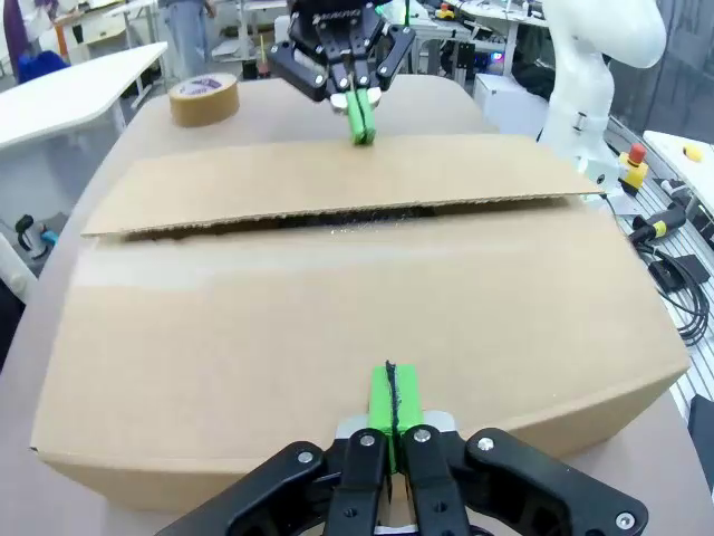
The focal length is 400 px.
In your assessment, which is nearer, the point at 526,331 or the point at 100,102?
the point at 526,331

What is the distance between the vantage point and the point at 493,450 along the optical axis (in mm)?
91

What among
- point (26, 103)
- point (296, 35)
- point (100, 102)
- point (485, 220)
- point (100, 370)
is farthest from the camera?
point (26, 103)

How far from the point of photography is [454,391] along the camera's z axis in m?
0.165

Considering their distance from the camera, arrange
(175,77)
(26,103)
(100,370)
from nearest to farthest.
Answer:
(100,370) → (26,103) → (175,77)

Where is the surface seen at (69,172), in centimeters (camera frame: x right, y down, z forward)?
(-182.2, -64.1, 206.5)

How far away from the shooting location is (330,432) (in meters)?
0.152

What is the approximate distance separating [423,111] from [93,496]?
0.629m

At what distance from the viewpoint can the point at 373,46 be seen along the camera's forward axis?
29.3cm

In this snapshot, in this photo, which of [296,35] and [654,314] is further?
[296,35]

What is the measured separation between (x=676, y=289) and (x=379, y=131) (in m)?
0.557

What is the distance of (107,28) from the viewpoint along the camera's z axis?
8.514 feet

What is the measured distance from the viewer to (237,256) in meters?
0.210

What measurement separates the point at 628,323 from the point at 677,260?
574mm

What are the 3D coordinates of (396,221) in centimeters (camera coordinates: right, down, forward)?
(2.3, -3.0, 23.1)

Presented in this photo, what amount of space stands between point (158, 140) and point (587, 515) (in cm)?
62.7

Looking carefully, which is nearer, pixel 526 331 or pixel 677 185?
pixel 526 331

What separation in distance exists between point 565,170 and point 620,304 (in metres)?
0.116

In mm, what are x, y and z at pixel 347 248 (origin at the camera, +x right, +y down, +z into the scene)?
(-5, -13, 216)

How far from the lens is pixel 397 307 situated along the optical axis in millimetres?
191

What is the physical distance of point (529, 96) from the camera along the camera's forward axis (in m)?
1.698

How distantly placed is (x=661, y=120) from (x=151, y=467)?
3686 mm

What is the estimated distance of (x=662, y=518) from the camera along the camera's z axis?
0.192m
